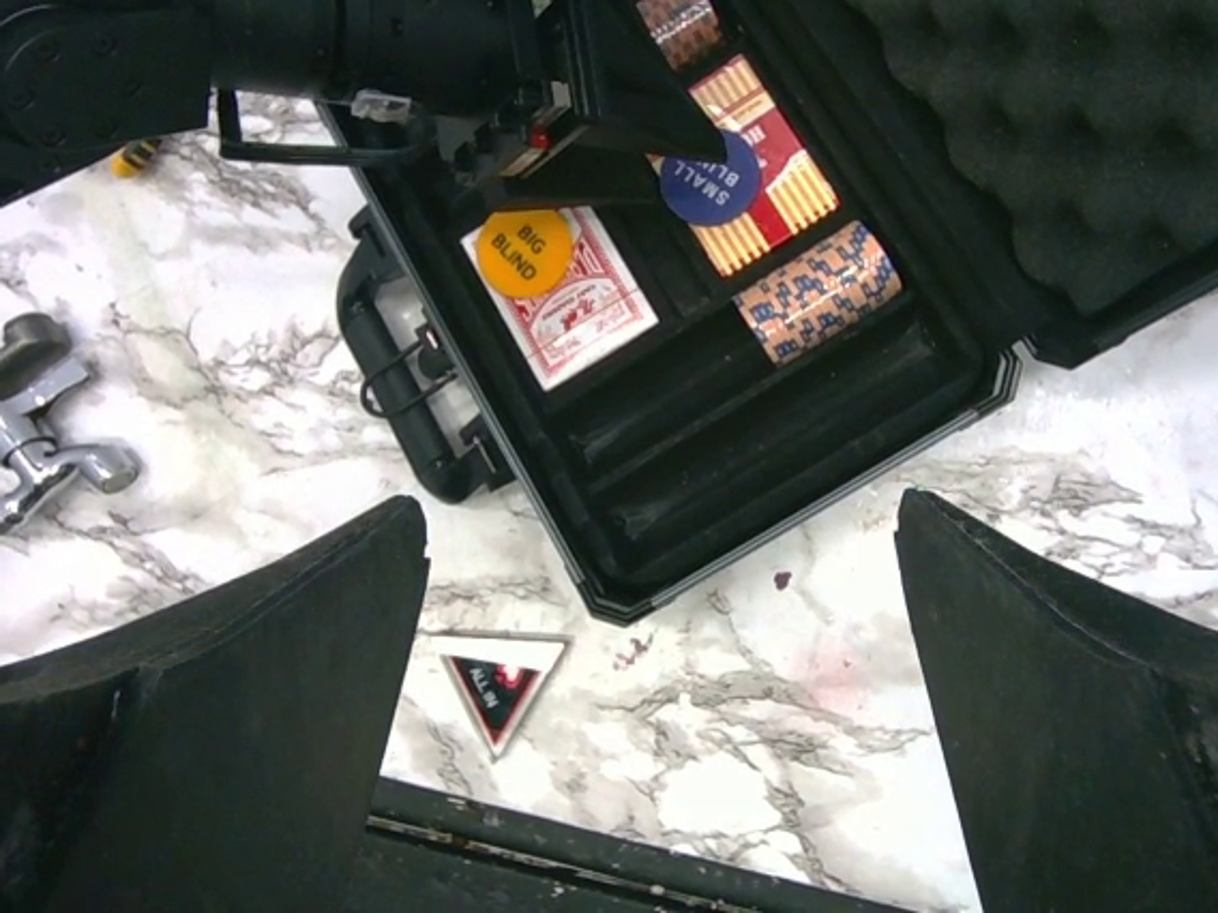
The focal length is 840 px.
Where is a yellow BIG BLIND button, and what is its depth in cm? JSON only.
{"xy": [522, 247], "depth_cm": 41.2}
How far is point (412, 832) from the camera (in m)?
0.435
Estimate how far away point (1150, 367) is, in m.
0.393
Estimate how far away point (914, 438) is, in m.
0.362
